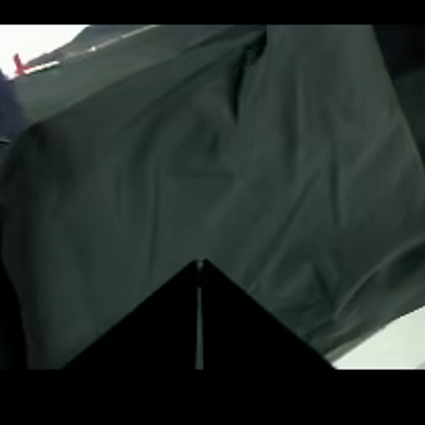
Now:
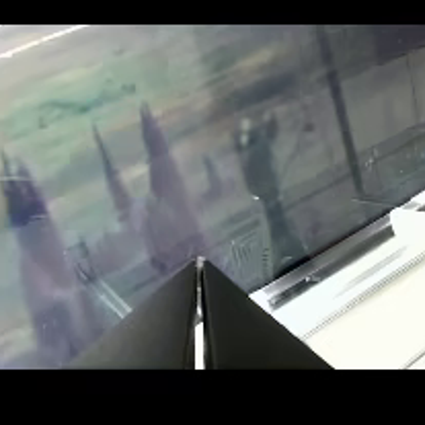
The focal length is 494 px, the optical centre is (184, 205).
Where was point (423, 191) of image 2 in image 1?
out of view
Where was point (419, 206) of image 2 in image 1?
out of view
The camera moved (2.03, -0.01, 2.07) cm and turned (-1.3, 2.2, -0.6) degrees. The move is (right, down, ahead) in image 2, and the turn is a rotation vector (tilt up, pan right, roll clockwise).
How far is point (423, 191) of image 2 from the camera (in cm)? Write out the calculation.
Match in image 1: out of view, so can't triangulate
Depth ≈ 46.6 cm
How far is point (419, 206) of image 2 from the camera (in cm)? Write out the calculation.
Match in image 1: out of view, so can't triangulate
Depth ≈ 46.4 cm
